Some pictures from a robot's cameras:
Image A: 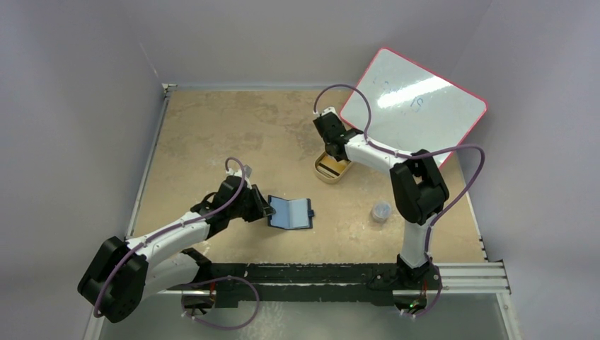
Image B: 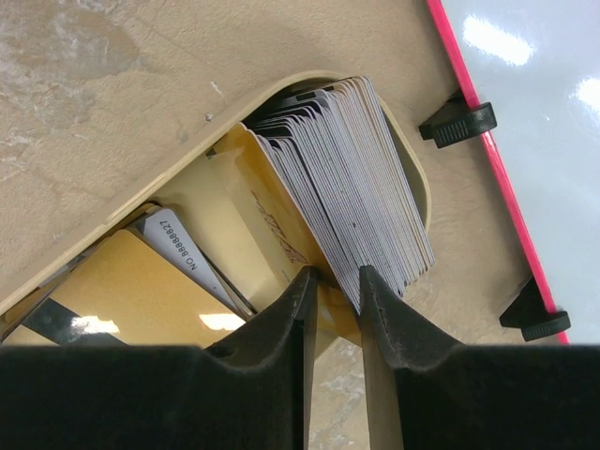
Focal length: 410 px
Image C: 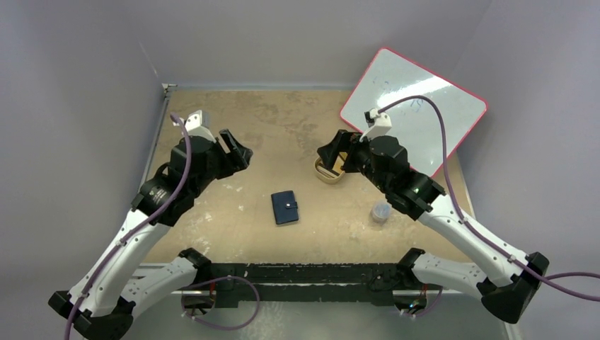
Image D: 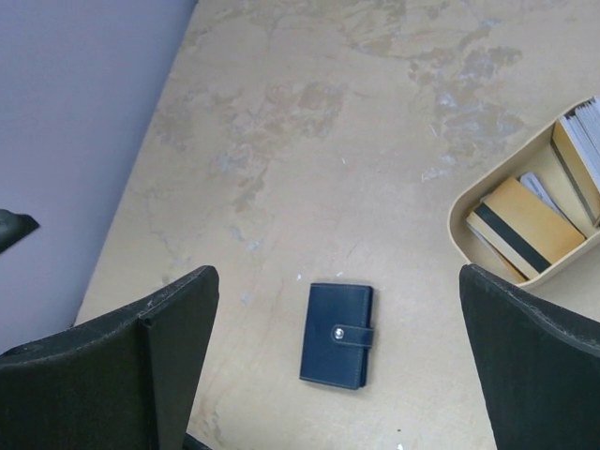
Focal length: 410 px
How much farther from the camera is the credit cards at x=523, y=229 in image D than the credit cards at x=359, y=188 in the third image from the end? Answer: 19.6 cm
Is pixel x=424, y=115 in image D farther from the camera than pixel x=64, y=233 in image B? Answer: yes
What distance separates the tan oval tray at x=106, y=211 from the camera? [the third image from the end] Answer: 17.2 cm
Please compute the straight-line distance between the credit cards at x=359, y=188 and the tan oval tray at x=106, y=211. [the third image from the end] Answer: 10.2 cm
